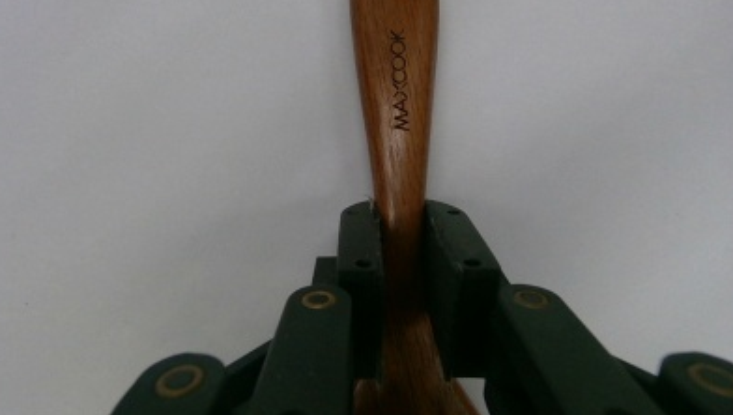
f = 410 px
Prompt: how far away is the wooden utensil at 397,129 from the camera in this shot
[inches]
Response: about 3.5 inches

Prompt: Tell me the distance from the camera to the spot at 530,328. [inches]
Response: about 2.5 inches

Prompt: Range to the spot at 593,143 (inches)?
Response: about 4.6 inches

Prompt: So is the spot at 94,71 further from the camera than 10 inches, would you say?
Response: no

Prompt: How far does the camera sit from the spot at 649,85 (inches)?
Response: about 4.6 inches

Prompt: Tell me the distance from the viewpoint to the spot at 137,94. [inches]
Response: about 4.3 inches

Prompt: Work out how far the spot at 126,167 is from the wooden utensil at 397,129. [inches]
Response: about 3.0 inches

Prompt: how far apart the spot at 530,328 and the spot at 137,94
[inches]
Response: about 4.4 inches

